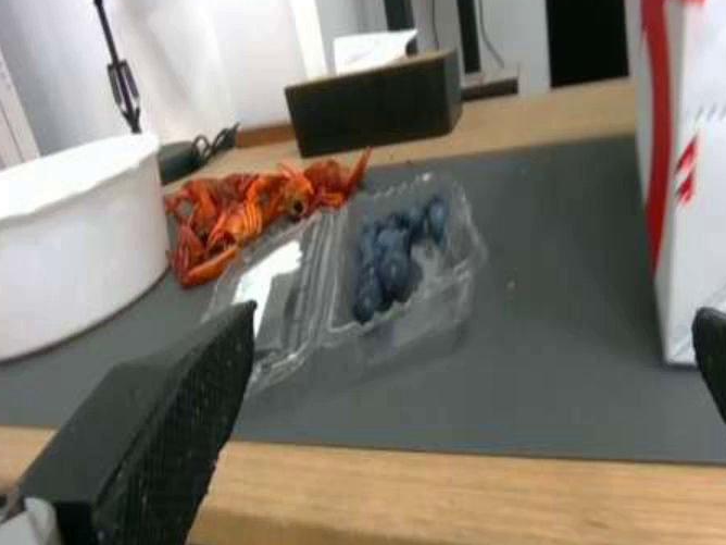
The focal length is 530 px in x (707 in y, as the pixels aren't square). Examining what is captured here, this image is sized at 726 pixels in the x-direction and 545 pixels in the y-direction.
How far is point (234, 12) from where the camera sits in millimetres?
906

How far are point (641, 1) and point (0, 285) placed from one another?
0.472 metres

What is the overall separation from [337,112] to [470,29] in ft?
2.631

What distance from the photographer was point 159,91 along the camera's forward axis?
3.505 feet

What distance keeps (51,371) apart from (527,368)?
0.367 metres

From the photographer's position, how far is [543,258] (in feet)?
1.214

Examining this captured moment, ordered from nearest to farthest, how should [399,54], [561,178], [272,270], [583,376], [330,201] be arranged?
[583,376] < [272,270] < [561,178] < [330,201] < [399,54]

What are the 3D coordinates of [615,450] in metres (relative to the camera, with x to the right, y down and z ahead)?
(0.113, 0.060, 0.220)

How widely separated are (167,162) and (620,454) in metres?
0.801

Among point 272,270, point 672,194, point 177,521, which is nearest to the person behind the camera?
point 177,521

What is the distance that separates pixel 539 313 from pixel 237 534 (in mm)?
196

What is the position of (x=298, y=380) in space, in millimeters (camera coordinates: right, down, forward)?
(-39, 51, 335)

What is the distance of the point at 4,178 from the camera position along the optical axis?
60.3cm

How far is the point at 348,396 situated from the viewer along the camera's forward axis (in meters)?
0.309

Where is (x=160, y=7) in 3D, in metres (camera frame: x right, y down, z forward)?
(-0.356, -0.354, 0.999)

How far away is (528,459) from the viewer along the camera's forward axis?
0.233 metres

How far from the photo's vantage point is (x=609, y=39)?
2.525m

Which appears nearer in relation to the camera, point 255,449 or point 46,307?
point 255,449

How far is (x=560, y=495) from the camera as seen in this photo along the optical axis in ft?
0.701

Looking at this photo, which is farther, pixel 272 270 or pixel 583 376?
pixel 272 270

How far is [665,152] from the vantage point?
239mm

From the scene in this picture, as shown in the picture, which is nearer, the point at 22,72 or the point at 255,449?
the point at 255,449

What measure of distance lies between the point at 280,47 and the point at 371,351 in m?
0.653
